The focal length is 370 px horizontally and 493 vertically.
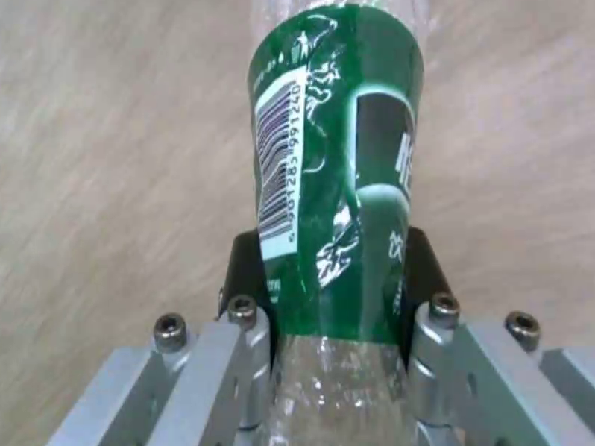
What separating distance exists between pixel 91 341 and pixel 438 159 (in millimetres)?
250

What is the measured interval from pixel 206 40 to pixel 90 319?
0.184 metres

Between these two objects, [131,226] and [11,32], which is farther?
[11,32]

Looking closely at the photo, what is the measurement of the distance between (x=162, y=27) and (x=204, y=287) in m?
0.180

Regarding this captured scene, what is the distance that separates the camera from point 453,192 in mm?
264

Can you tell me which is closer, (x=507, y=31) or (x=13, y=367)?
(x=13, y=367)

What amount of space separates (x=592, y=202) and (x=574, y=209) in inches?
0.63

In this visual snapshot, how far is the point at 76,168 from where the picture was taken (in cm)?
24.7

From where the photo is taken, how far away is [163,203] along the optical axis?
24.2 cm

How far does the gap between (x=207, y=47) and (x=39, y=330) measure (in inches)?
7.65

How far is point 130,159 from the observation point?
25.3 cm

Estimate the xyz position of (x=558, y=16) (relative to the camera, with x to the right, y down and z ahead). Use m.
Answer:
(0.221, -0.132, 0.316)

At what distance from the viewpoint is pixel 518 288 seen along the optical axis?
24.0 cm

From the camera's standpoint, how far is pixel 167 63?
28.6 cm

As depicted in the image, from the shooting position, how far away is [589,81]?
313mm

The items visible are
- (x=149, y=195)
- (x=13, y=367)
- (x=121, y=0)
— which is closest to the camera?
(x=13, y=367)

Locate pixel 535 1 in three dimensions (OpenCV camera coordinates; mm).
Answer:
(198, -139, 309)

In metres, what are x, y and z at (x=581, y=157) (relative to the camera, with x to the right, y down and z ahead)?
(0.217, -0.037, 0.283)

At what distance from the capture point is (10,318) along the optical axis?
0.209 meters

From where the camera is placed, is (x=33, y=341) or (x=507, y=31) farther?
(x=507, y=31)

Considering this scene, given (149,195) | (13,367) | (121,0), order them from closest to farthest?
(13,367)
(149,195)
(121,0)

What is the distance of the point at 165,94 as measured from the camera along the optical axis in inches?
10.83

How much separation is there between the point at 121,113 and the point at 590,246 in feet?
1.123
